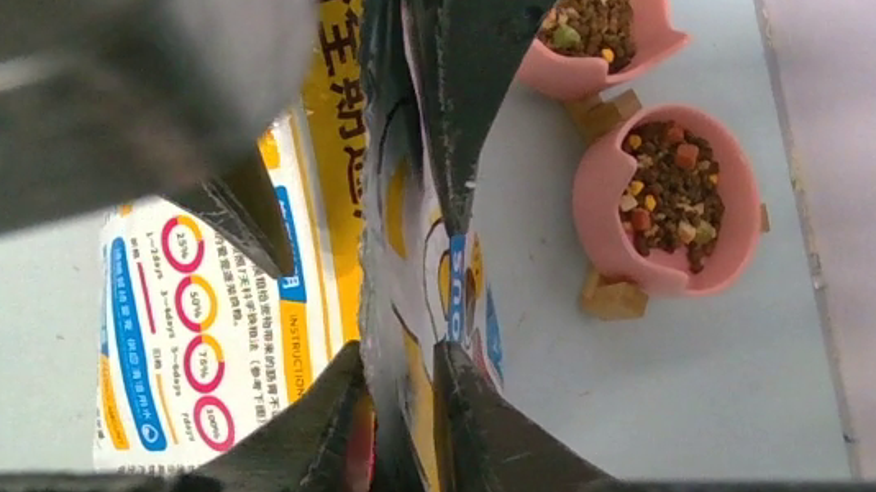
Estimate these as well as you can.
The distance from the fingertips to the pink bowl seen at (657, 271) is 31.4 centimeters.
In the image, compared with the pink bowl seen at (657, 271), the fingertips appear lower.
